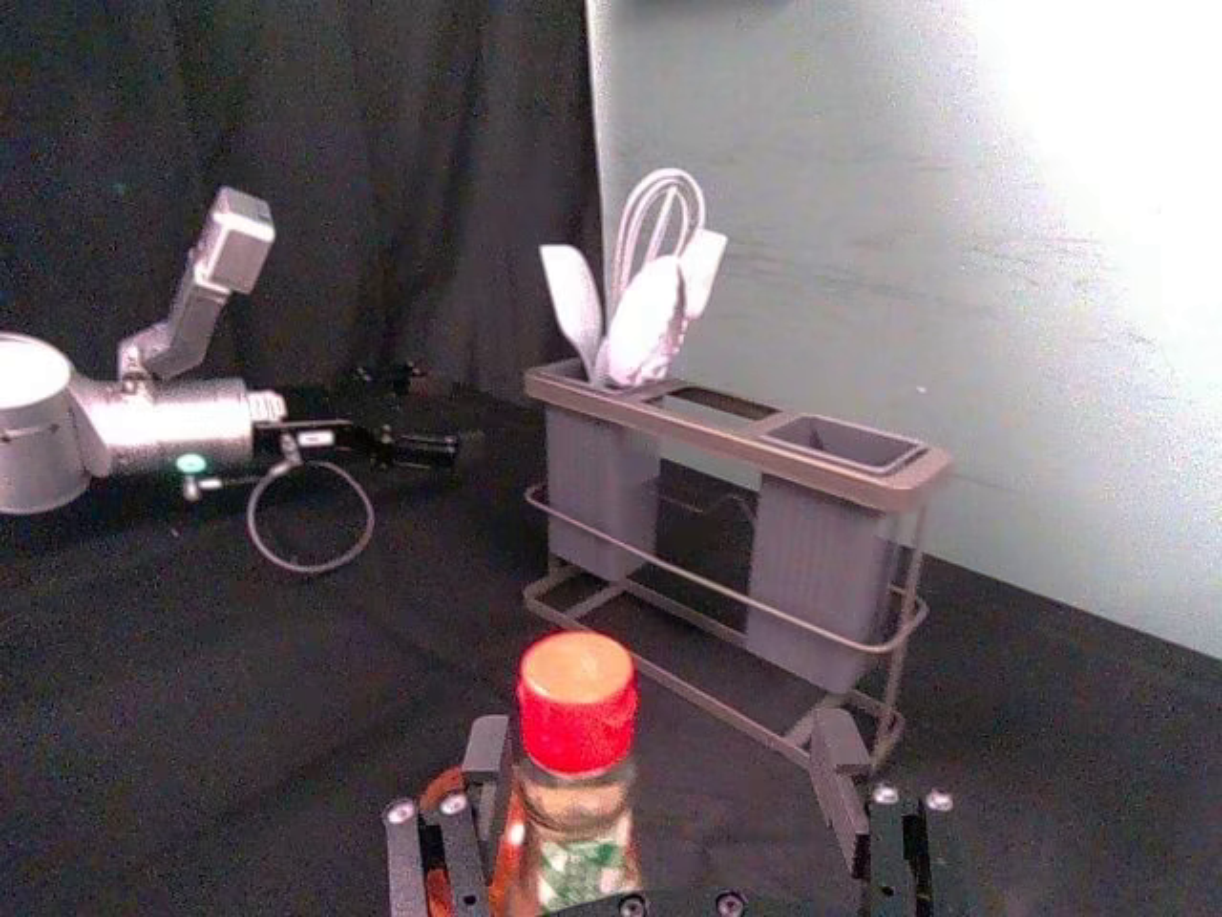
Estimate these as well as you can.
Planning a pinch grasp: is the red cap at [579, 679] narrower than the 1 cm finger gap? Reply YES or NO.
NO
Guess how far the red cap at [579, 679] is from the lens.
19.4 cm
